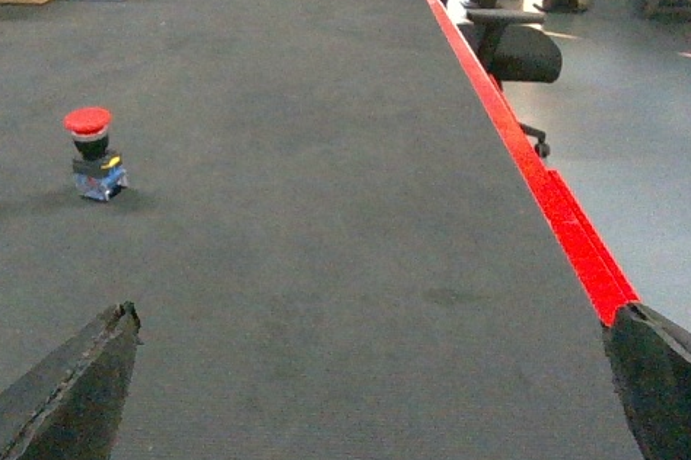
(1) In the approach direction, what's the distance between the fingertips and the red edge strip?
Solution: About 271 mm
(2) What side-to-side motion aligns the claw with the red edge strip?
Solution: 206 mm to the right
